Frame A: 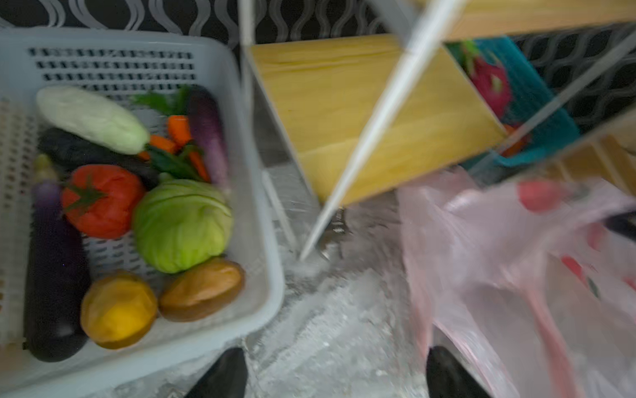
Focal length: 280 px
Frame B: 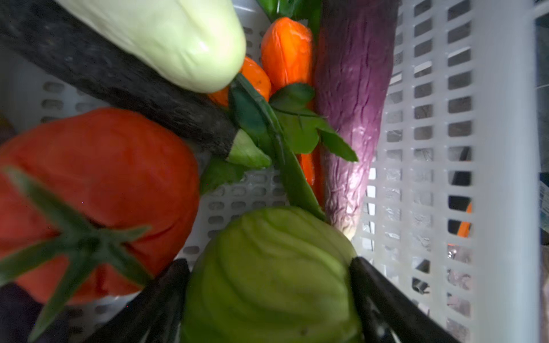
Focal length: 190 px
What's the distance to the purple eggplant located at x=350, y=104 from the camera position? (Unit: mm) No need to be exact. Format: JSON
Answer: {"value_mm": 100}
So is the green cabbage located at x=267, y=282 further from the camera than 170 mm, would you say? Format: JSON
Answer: {"value": false}
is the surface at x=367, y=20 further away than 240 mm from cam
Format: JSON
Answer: {"value": false}
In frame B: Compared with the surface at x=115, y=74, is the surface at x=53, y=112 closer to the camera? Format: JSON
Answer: {"value": false}
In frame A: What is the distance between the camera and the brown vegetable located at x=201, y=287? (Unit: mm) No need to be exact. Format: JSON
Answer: {"value_mm": 296}
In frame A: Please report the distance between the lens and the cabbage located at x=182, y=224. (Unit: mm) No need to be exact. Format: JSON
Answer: {"value_mm": 294}
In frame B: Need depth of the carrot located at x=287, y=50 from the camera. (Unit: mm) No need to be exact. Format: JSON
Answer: {"value_mm": 109}
